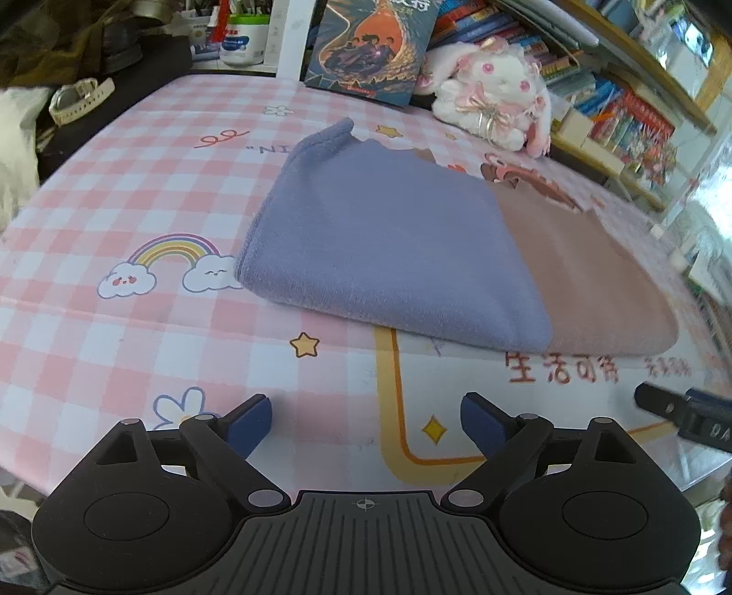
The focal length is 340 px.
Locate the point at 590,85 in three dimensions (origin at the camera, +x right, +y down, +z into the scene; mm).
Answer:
(464, -478, 474)

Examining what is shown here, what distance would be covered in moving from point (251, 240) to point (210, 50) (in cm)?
59.3

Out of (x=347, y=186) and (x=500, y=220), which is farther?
(x=500, y=220)

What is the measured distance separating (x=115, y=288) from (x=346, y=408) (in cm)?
15.9

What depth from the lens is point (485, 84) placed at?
40.2 cm

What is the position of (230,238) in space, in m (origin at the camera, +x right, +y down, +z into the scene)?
(-0.094, -0.053, 0.217)

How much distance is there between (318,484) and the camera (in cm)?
14.3

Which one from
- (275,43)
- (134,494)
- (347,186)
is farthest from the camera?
(275,43)

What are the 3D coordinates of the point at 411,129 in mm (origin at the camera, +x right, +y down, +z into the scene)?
(60, -253, 413)

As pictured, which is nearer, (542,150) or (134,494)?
(134,494)

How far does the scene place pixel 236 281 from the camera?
197mm

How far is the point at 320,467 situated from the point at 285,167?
0.184 meters

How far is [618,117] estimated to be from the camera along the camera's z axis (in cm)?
50.4

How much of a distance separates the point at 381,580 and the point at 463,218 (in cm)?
25.6

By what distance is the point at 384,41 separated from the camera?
378 millimetres

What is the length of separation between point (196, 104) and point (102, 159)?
0.530ft

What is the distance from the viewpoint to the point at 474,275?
0.214 metres

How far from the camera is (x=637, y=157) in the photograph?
0.547 meters

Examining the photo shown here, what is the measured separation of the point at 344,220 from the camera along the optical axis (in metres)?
0.204

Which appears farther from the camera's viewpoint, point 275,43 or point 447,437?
point 275,43

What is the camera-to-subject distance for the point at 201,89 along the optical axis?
1.230 feet

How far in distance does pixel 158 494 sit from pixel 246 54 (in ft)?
2.159

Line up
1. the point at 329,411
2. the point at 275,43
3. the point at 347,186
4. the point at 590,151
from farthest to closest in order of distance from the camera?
the point at 590,151, the point at 275,43, the point at 347,186, the point at 329,411
